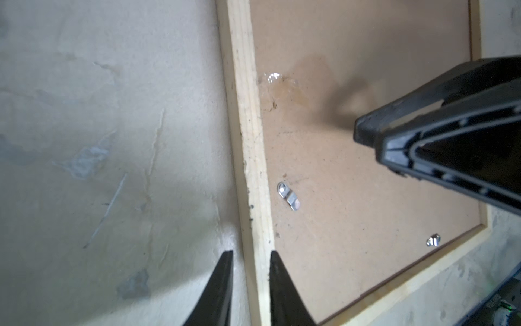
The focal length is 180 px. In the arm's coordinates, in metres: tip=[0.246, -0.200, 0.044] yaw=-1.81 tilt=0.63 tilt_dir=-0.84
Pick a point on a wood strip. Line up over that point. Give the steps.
Wood strip: at (234, 16)
Spot straight below the gripper: (231, 240)
Error right in the image ≈ -0.005 m
Error up in the image ≈ 0.126 m
Image right, in the arm's axes = (cos(yaw), sin(yaw)) = (cos(-1.81), sin(-1.81)) = (-0.237, -0.972)
Image up, in the arm's axes = (-sin(yaw), cos(yaw)) = (0.972, -0.237)
Move = error right × image right + error up × image up = -0.005 × (-0.237, -0.972) + 0.126 × (0.972, -0.237) = (0.124, -0.025) m
Target = tip + move = (0.246, -0.200) + (0.124, -0.025) = (0.370, -0.225) m
Distance to move = √(0.124² + (-0.025)²) = 0.126 m
Lined up already (within 0.02 m)? 0.126 ≥ 0.02, so no
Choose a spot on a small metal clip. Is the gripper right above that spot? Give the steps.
Small metal clip: at (286, 194)
Spot straight below the gripper: (231, 240)
Error right in the image ≈ 0.038 m
Error up in the image ≈ 0.028 m
Image right, in the arm's axes = (cos(yaw), sin(yaw)) = (cos(-1.81), sin(-1.81)) = (-0.237, -0.972)
Image up, in the arm's axes = (-sin(yaw), cos(yaw)) = (0.972, -0.237)
Move = error right × image right + error up × image up = 0.038 × (-0.237, -0.972) + 0.028 × (0.972, -0.237) = (0.018, -0.044) m
Target = tip + move = (0.246, -0.200) + (0.018, -0.044) = (0.264, -0.244) m
Distance to move = √(0.018² + (-0.044)²) = 0.048 m
Lined up (within 0.02 m)? 0.048 ≥ 0.02, so no
